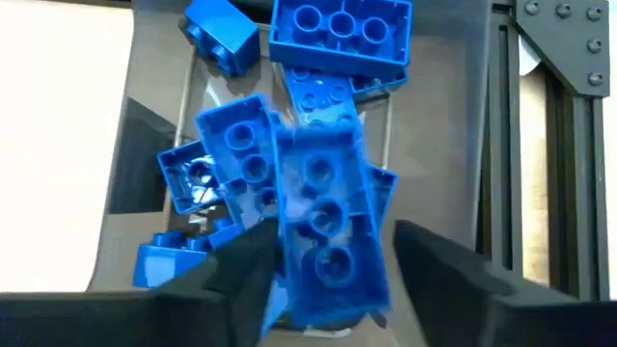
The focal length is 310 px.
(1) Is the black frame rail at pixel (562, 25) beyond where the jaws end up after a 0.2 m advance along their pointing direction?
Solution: Nope
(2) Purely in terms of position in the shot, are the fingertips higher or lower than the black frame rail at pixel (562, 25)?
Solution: The fingertips are lower in the shot.
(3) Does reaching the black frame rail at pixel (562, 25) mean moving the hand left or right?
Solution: Right, no doubt.
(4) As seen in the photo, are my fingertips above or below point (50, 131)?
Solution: The fingertips appear below point (50, 131) in the photo.
